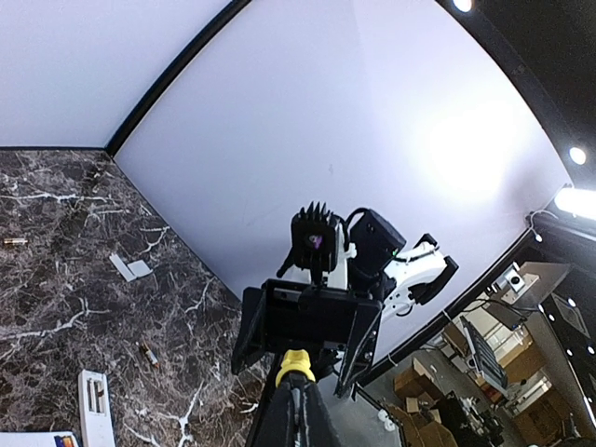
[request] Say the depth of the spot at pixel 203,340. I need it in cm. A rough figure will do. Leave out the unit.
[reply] 57
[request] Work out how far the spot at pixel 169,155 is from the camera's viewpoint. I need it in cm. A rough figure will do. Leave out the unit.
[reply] 84
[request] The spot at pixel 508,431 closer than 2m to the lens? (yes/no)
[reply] no
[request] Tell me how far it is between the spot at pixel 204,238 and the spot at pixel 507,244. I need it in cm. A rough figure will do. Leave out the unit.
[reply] 85
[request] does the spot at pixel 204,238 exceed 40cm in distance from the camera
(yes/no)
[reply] yes
